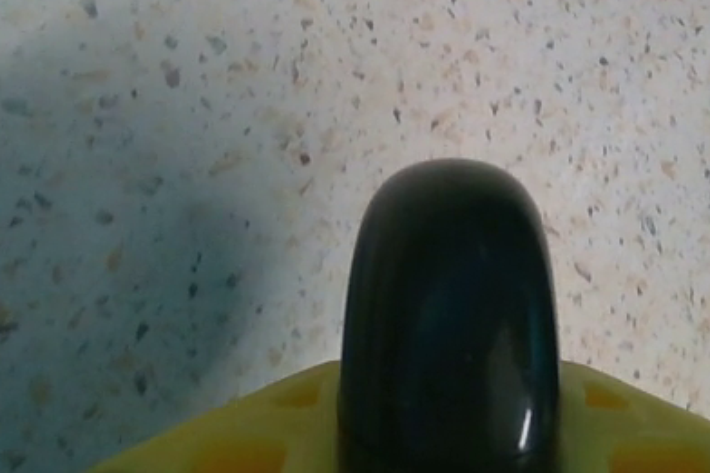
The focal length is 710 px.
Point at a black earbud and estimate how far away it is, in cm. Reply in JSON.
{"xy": [450, 386], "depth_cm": 5.7}
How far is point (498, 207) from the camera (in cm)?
6.6
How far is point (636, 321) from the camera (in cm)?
17.4
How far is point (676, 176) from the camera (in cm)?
18.8
